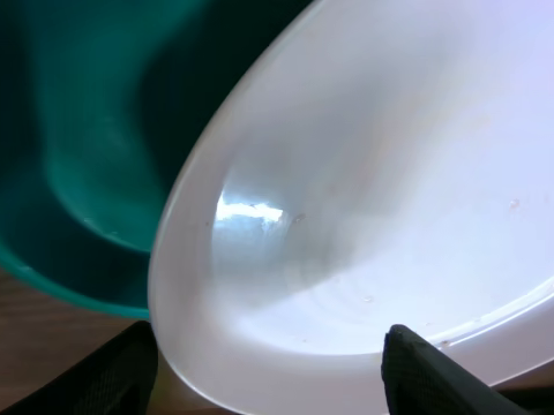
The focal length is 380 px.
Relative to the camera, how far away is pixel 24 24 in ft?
0.222

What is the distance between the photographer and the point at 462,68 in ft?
0.271

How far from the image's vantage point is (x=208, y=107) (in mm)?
88

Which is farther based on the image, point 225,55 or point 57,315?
point 57,315

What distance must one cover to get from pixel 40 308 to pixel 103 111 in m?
0.092

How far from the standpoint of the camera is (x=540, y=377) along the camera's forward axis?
35.6 cm

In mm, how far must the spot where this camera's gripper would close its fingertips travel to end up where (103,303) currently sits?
50

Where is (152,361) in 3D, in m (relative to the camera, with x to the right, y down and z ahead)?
(-0.031, 0.039, 0.093)

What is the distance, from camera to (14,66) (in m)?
0.071

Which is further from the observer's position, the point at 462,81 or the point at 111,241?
the point at 111,241

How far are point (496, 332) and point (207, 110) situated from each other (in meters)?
0.149

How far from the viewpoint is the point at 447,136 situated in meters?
0.096

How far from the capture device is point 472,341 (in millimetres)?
159

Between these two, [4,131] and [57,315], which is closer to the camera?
[4,131]

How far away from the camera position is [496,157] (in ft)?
0.342

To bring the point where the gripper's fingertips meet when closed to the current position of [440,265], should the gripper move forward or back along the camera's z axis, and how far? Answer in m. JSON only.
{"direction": "forward", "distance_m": 0.036}

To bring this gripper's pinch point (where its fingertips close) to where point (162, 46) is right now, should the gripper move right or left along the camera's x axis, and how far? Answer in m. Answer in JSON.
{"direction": "left", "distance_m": 0.021}

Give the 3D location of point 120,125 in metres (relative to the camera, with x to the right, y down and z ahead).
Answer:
(-0.037, -0.019, 0.087)

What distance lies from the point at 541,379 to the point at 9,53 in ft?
1.538

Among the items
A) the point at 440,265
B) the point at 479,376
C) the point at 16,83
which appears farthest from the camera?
the point at 479,376

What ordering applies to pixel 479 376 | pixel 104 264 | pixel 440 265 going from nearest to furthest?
1. pixel 104 264
2. pixel 440 265
3. pixel 479 376

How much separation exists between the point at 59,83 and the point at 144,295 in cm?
6.5

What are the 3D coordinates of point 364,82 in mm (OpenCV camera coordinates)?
(18, -27, 80)

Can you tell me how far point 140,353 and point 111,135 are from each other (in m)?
0.051

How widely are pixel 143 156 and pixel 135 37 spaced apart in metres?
0.030

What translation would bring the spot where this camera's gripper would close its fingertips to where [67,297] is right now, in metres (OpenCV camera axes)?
(-0.056, -0.009, 0.008)

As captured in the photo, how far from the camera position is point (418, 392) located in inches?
2.98
